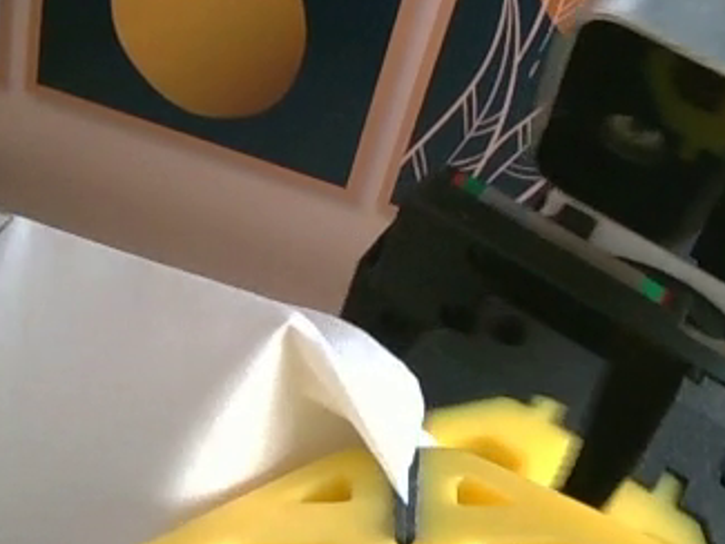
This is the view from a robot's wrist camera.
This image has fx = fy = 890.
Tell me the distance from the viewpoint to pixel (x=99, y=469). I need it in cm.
9.6 cm
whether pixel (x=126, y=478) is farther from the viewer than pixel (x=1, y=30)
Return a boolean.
False
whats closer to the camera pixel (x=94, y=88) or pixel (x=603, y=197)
Pixel (x=603, y=197)
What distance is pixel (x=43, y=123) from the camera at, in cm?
84.6 cm
